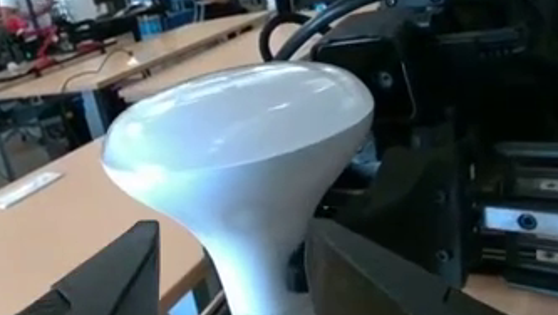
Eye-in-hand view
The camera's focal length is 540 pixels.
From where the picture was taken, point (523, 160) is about 22.7 cm away.
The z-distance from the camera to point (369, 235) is 22.1 cm.
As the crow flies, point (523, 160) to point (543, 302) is 39.2 cm.
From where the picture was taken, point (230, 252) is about 19.7 cm away.
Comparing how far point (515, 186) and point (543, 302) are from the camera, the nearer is point (515, 186).
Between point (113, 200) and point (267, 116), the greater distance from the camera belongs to point (113, 200).
